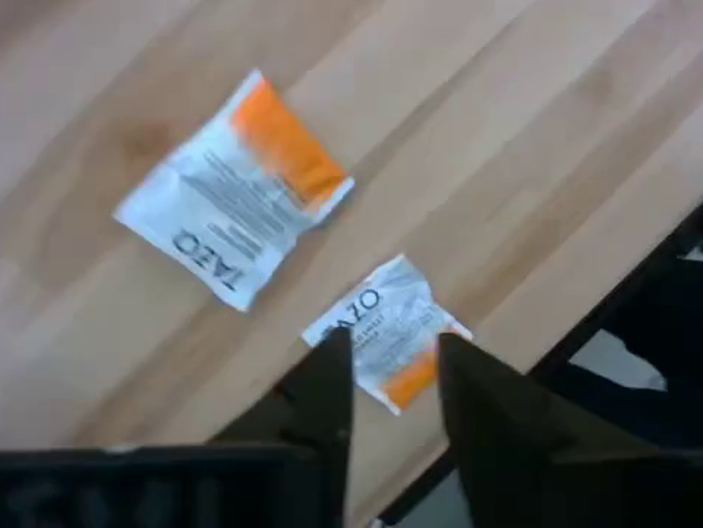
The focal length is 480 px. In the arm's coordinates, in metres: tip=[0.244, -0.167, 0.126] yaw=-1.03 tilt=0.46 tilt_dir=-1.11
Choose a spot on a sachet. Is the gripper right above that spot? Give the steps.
Sachet: pixel (384, 341)
Spot straight below the gripper: (263, 222)
Gap right in the image ≈ 0.059 m
Gap up in the image ≈ -0.073 m
Image right, in the arm's axes = (cos(yaw), sin(yaw)) = (cos(-1.03), sin(-1.03)) = (0.515, -0.857)
Image up, in the arm's axes = (-sin(yaw), cos(yaw)) = (0.857, 0.515)
Move = gap right · image right + gap up · image up = 0.059 · (0.515, -0.857) + (-0.073) · (0.857, 0.515) = (-0.032, -0.088) m
New position = tip + move = (0.244, -0.167) + (-0.032, -0.088) = (0.212, -0.255) m
Length of the move = √((-0.032)² + (-0.088)²) = 0.094 m
Lined up (within 0.02 m)? 0.094 ≥ 0.02, so no
